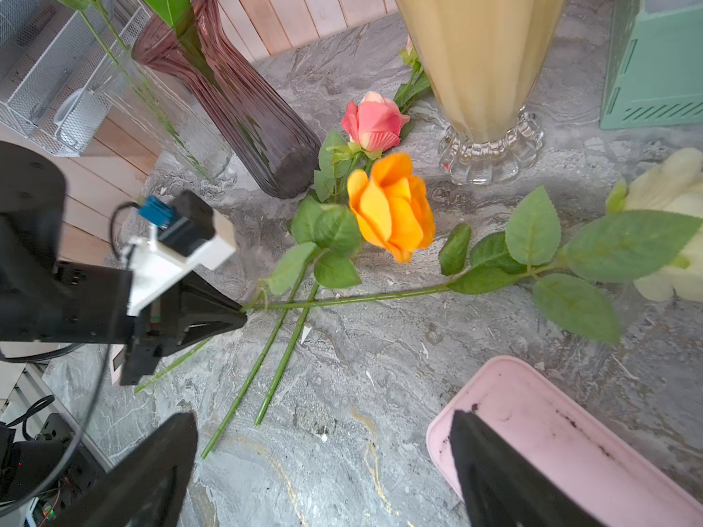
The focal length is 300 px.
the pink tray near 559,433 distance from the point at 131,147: 89 cm
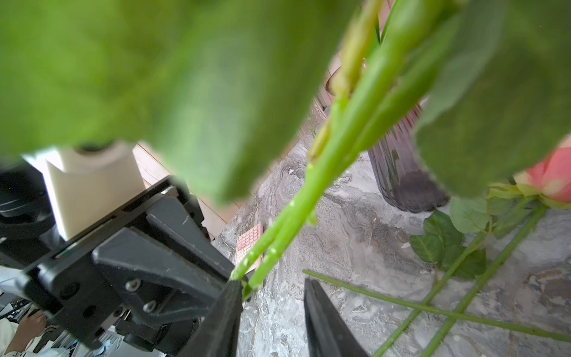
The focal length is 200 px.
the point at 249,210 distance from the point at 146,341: 37 cm
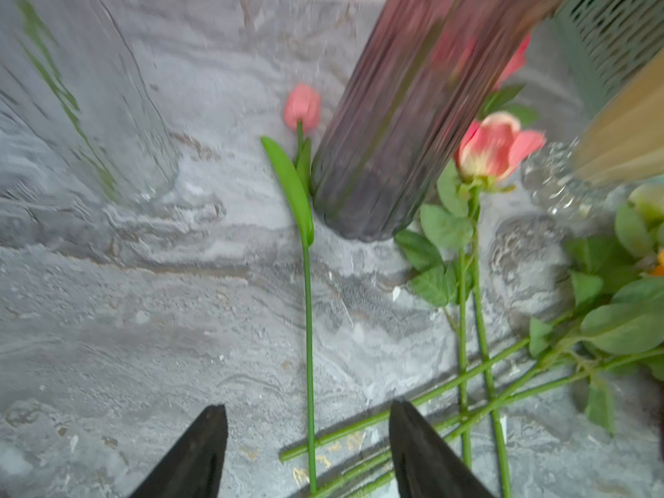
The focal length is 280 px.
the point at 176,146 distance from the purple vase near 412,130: 23 cm
